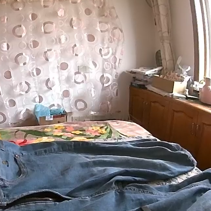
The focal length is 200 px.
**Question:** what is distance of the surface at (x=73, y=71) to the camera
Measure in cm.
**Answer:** 213.9 centimetres

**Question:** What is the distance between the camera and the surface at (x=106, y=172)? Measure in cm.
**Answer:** 40.7 centimetres

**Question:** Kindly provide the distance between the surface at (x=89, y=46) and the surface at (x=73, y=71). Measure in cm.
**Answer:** 33.3 centimetres

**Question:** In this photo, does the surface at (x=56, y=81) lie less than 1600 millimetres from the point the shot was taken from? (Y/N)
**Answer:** N

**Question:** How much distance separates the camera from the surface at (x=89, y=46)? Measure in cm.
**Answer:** 215.3 centimetres

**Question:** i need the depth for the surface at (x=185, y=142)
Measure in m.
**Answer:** 1.646 metres

